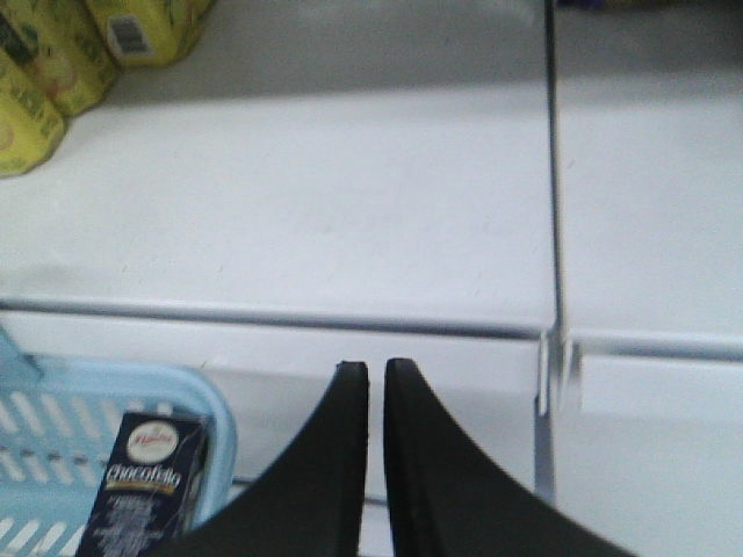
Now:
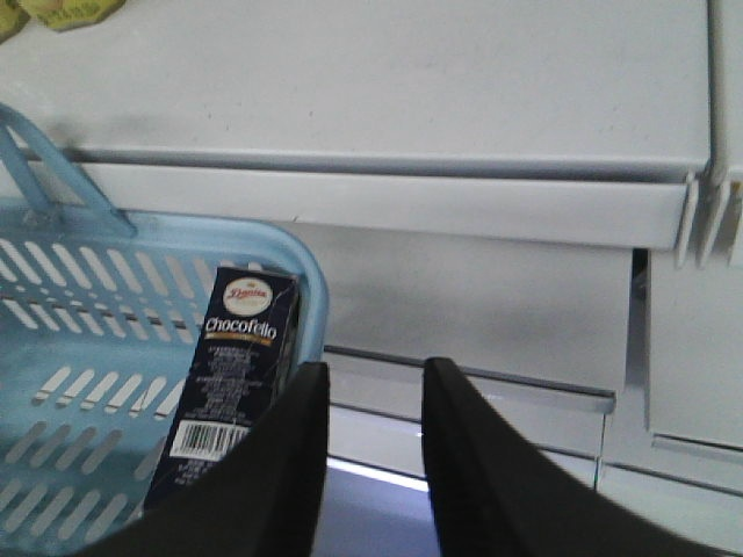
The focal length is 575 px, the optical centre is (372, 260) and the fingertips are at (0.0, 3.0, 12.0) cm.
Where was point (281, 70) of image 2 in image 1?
[196, 228]
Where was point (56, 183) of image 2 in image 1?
out of view
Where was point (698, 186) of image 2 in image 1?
[547, 344]
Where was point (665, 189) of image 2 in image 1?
[523, 346]
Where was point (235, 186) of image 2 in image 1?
[145, 334]
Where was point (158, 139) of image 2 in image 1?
[72, 289]
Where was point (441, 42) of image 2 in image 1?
[339, 211]
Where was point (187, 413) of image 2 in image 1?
out of view
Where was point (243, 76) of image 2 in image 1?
[160, 232]
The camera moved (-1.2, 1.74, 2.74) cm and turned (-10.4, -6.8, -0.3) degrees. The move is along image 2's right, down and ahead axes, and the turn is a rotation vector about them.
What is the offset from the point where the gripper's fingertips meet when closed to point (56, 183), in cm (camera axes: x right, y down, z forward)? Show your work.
Match in image 1: out of view, so can't triangulate
Depth by eye ~ 29.4 cm
Right of the camera ~ -16.0 cm
Down from the camera ~ -3.9 cm
Offset = (right, down, depth) - fingertips = (-16.0, -3.9, 29.4) - (0.0, 3.0, 12.0) = (-16.0, -6.9, 17.4) cm
Is that point where the fingertips would close? no
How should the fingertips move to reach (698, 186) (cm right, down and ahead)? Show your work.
Match in image 1: (547, 344)
Lens distortion: small
Corrected for the turn = (547, 344) rotated by (10.4, 6.8, 0.3) degrees = (622, 241)
Shift in x = 622 - 698 = -76 px
Pixels from centre = 622 - 372 = 250 px
Depth = (focal length * move right - pixels from centre * move ahead) / shift = (575 * (-1.2) - 250 * 2.74) / (-76) = (-690 - 685) / (-76) = -1375 / (-76) = 18.1 cm
Right of the camera = (x - centre x) * depth / focal length = (698 - 372) * 18.1 / 575 = 10.3 cm
Down from the camera = (y - centre y) * depth / focal length = (186 - 260) * 18.1 / 575 = -2.3 cm
Offset = (right, down, depth) - fingertips = (10.3, -2.3, 18.1) - (0.0, 3.0, 12.0) = (10.3, -5.3, 6.1) cm
Is that point where the fingertips would close? no
